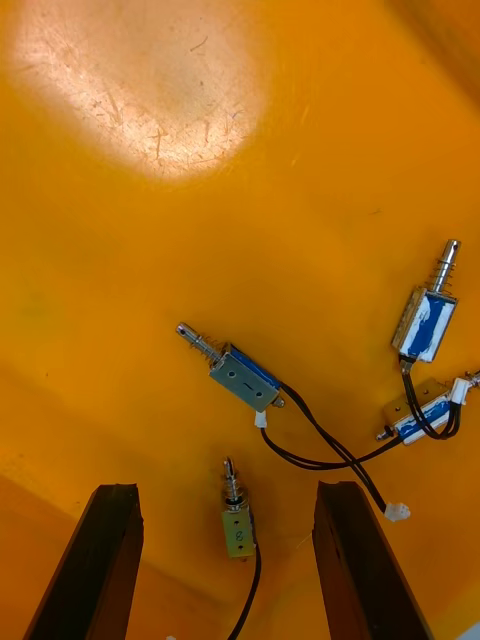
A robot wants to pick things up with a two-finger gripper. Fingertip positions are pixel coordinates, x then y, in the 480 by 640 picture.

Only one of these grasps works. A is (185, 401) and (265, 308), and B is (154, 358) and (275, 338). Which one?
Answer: A

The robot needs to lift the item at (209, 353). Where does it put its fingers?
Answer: [[216, 399], [268, 339]]

